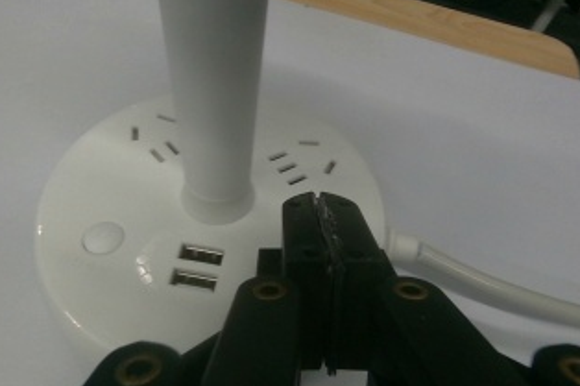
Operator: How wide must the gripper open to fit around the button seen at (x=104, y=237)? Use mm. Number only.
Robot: 13
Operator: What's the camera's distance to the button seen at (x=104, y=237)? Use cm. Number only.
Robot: 12.4
